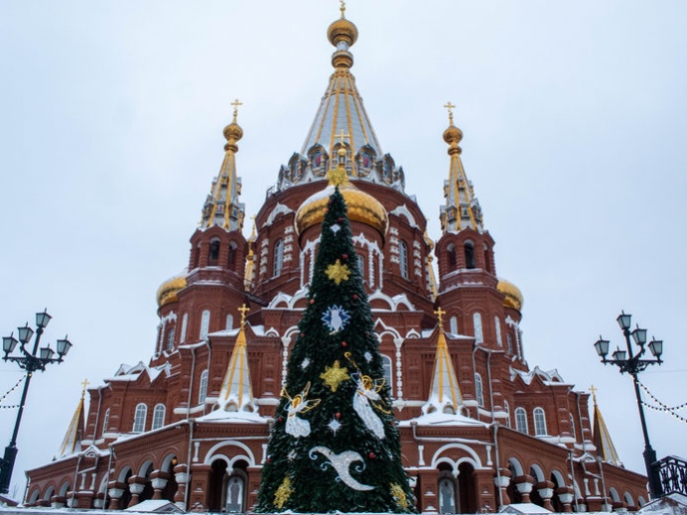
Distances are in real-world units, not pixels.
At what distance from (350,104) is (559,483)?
2302 cm

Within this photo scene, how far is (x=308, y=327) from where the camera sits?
1275 centimetres

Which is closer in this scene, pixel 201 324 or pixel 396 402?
pixel 396 402

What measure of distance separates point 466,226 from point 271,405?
13.6 metres

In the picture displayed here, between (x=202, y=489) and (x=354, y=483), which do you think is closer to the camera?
(x=354, y=483)

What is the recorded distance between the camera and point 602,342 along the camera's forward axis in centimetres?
1611

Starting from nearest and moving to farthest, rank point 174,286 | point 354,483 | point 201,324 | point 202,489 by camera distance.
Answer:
point 354,483, point 202,489, point 201,324, point 174,286

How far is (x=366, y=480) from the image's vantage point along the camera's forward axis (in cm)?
1128

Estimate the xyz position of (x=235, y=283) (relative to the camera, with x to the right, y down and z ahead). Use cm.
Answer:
(-483, 116, 3191)

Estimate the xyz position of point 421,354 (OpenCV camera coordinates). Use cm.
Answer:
(283, 353, 2588)

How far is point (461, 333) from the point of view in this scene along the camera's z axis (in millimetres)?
30529

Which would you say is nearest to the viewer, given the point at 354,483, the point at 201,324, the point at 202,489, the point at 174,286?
the point at 354,483

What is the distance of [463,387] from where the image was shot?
25.9 m

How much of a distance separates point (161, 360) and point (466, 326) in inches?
557

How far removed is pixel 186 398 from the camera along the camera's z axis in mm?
27185

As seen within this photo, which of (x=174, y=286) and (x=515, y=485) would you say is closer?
(x=515, y=485)

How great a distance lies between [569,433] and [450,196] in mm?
12171

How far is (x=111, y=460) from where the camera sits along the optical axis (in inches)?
1022

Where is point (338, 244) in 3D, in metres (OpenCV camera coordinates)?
(-0.10, -0.24, 13.51)

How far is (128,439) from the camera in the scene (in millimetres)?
25223

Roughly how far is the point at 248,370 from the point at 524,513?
1047 cm

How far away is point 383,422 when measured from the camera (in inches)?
476

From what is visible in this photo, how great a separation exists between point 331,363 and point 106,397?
71.8ft
